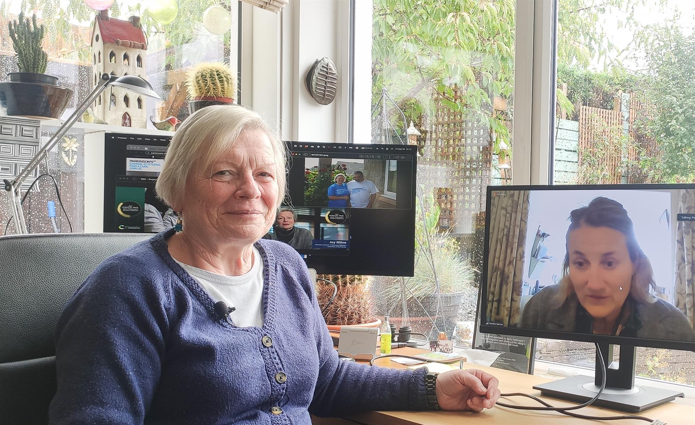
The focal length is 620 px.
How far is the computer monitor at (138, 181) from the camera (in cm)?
189.9
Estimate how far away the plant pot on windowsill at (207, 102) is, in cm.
227.3
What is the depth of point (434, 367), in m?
1.60
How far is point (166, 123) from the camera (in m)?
2.44
